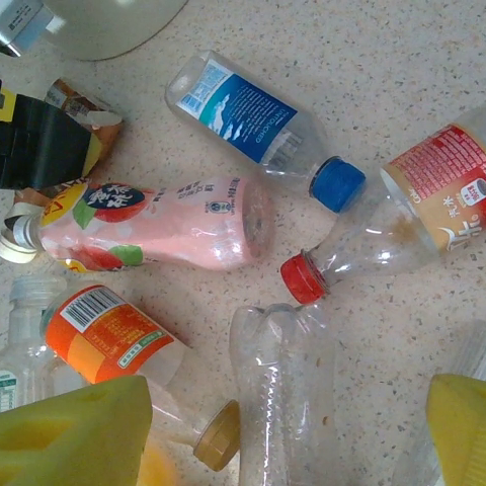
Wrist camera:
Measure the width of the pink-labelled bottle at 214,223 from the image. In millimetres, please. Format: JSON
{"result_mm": 52}
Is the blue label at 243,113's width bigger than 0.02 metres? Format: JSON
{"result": true}
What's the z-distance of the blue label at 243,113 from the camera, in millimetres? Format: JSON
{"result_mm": 257}
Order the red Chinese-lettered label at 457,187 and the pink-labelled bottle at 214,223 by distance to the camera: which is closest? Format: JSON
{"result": "red Chinese-lettered label"}
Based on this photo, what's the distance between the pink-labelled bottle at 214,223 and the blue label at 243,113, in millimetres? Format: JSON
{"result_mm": 75}
